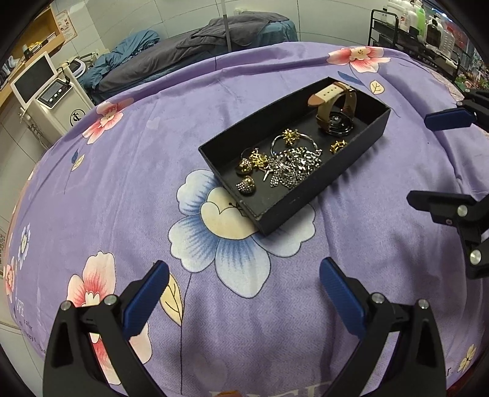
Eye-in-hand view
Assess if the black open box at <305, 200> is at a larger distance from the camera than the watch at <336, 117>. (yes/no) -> no
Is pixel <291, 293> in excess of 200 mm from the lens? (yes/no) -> no
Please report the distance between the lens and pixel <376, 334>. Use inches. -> Its depth is about 1.7 in.
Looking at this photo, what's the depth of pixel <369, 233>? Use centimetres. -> That's 13.3 cm.
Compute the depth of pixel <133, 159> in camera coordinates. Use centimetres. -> About 24.2 cm.
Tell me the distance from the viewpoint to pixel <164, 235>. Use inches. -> It's roughly 6.9 in from the lens.
